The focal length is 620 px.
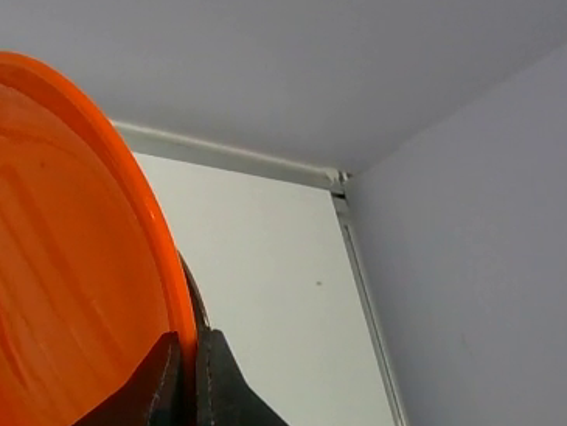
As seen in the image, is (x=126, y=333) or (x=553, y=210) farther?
(x=553, y=210)

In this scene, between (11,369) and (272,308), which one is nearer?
(11,369)

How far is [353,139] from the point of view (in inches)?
30.54

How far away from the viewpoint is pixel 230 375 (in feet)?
0.349

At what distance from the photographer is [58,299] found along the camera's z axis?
0.628 ft

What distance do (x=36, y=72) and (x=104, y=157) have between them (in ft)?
0.111

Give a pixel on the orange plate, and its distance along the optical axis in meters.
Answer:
[42,274], 0.194 meters

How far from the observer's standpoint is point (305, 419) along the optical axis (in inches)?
23.63

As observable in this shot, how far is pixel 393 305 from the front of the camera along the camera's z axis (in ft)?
2.584

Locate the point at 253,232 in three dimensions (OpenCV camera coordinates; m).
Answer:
(-0.033, 0.022, 0.675)

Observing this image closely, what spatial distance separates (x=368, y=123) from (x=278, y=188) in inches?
5.14

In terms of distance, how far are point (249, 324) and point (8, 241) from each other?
42.5 centimetres

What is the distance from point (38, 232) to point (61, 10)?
351mm

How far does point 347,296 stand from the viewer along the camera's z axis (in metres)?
0.735

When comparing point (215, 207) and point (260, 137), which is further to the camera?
point (260, 137)

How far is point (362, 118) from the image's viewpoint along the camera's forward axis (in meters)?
0.740

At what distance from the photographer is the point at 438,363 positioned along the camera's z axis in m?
0.734

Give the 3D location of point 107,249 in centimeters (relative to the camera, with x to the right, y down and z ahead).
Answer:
(-5.1, 1.1, 17.5)
